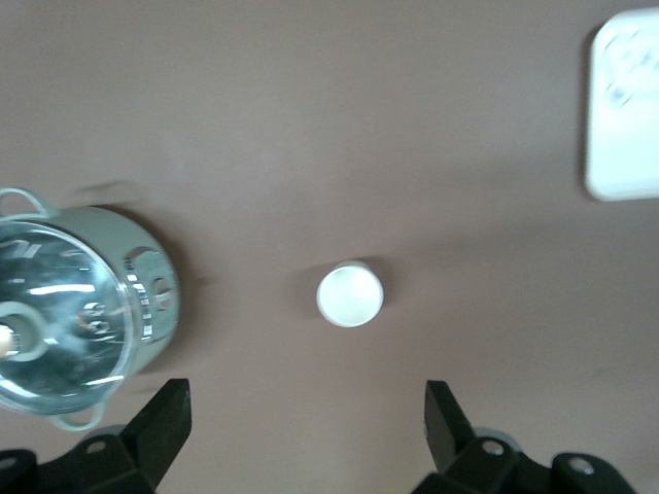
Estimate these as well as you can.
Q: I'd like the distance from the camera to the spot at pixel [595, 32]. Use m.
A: The estimated depth of the spot at pixel [595, 32] from the camera is 0.493 metres.
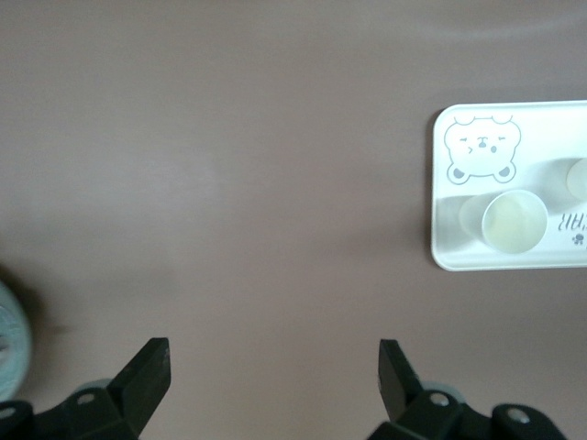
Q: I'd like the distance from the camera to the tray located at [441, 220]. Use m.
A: The estimated depth of the tray located at [441, 220] from the camera is 0.487 metres.
